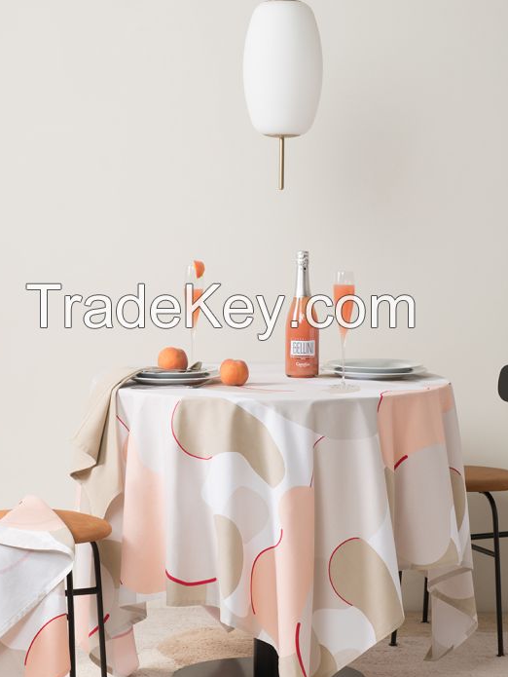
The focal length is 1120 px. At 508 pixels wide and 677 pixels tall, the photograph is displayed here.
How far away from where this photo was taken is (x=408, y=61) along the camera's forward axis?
359 centimetres

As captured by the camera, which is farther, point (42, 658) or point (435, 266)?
point (435, 266)

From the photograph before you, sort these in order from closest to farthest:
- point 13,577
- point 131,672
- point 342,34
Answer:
1. point 13,577
2. point 131,672
3. point 342,34

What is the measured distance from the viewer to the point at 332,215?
11.9ft

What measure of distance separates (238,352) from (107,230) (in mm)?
582

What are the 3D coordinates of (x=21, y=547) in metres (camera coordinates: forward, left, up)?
(2.43, 0.51, -0.46)

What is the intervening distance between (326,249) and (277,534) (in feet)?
4.47

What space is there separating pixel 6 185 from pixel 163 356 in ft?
3.71

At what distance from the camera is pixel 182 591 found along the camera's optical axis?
8.19 feet

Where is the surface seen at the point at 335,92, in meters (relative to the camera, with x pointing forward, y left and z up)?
(3.60, -0.26, 0.80)

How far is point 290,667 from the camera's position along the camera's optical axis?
8.09 feet

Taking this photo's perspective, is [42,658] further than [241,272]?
No

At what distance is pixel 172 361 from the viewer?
2773 mm

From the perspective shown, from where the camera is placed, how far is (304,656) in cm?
247

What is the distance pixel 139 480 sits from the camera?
2576mm

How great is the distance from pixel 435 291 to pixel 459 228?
218mm

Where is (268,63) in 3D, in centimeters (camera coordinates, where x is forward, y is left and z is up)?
(318, -4, 79)

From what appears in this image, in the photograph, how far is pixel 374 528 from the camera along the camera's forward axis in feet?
8.20

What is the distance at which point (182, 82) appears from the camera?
3.58 metres

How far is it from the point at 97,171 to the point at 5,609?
1.63 metres

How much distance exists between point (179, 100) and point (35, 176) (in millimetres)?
528

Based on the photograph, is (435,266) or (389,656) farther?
(435,266)

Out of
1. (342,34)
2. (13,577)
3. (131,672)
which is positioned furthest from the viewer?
(342,34)
